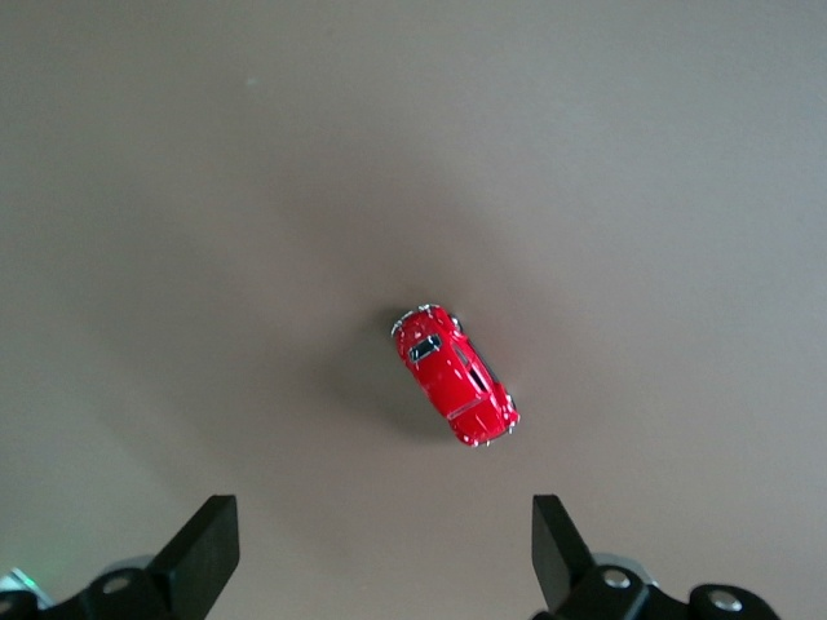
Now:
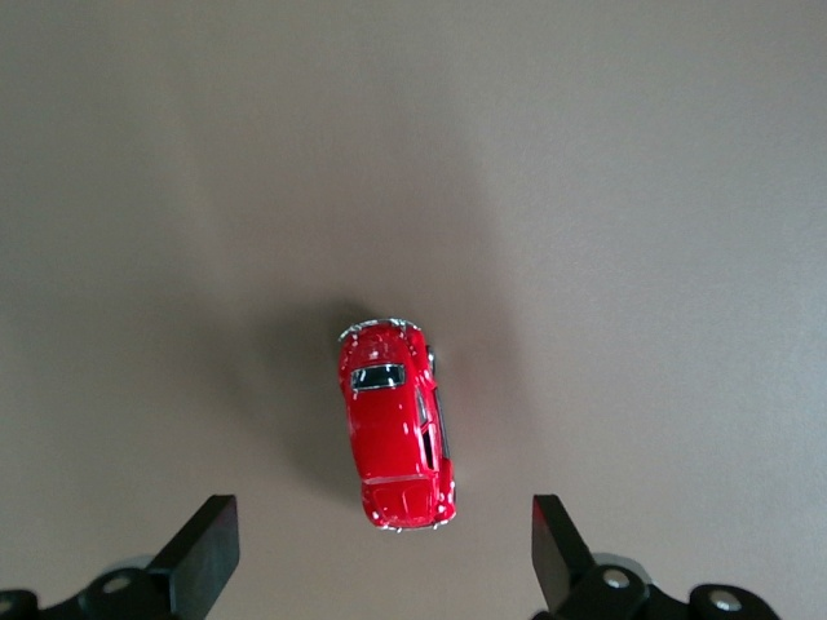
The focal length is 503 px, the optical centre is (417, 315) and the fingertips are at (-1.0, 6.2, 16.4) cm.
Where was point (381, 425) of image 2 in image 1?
[441, 378]
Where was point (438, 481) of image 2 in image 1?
[495, 398]
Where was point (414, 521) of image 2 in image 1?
[494, 432]
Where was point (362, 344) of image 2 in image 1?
[407, 332]
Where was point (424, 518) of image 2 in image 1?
[499, 428]
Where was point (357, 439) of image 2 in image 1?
[431, 395]
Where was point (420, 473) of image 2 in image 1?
[479, 397]
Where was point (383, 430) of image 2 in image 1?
[444, 381]
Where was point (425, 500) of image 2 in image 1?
[493, 415]
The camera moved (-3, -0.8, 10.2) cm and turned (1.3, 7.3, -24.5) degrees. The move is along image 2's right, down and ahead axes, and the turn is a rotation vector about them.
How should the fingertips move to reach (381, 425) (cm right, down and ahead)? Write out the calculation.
Match in image 1: (441, 378)
Lens distortion: small
With the camera's turn undone = (441, 378) rotated by (-1.3, -7.3, 24.5) degrees = (348, 380)
Disparity in y = 380 − 425 = -45 px
Pixels from centre = 380 − 315 = 65 px
Depth = (focal length × move down − pixels from centre × move ahead) ÷ disparity = (503 × (-0.8) − 65 × 10.2) ÷ (-45) = (-402.4 − 663) ÷ (-45) = -1065.4 ÷ (-45) = 23.7 cm
Right of the camera = (x − centre x) × depth ÷ focal length = (381 − 417) × 23.7 ÷ 503 = -1.7 cm
Down from the camera = (y − centre y) × depth ÷ focal length = (425 − 315) × 23.7 ÷ 503 = 5.2 cm
Offset = (right, down, depth) − fingertips = (-1.7, 5.2, 23.7) − (-1.0, 6.2, 16.4) = (-0.7, -1.0, 7.3) cm
Between the fingers? no
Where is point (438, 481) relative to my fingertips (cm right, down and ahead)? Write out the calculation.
Match in image 1: (495, 398)
Lens distortion: small
With the camera's turn undone = (495, 398) rotated by (-1.3, -7.3, 24.5) degrees = (389, 420)
Disparity in y = 420 − 481 = -61 px
Pixels from centre = 420 − 315 = 105 px
Depth = (focal length × move down − pixels from centre × move ahead) ÷ disparity = (503 × (-0.8) − 105 × 10.2) ÷ (-61) = (-402.4 − 1071) ÷ (-61) = -1473.4 ÷ (-61) = 24.2 cm
Right of the camera = (x − centre x) × depth ÷ focal length = (438 − 417) × 24.2 ÷ 503 = 1.0 cm
Down from the camera = (y − centre y) × depth ÷ focal length = (481 − 315) × 24.2 ÷ 503 = 8.0 cm
Offset = (right, down, depth) − fingertips = (1.0, 8.0, 24.2) − (-1.0, 6.2, 16.4) = (2.0, 1.8, 7.8) cm
Between the fingers? no
